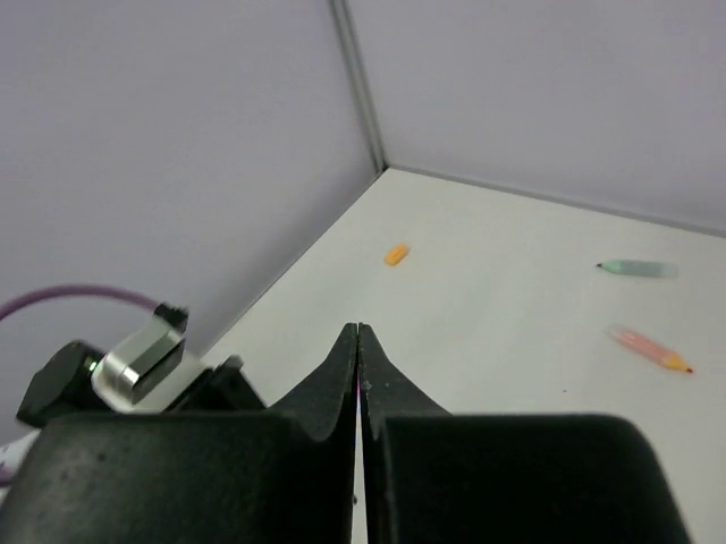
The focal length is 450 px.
I'm trying to figure out if the surface at (474,461) or the surface at (43,340) is closer to the camera. Which?
Answer: the surface at (474,461)
How far is the surface at (146,204) from where the picture was taken?
Answer: 27.0 in
Verify: the surface at (435,207) has smaller depth from the camera than the surface at (383,142). Reply YES or NO.
Answer: YES
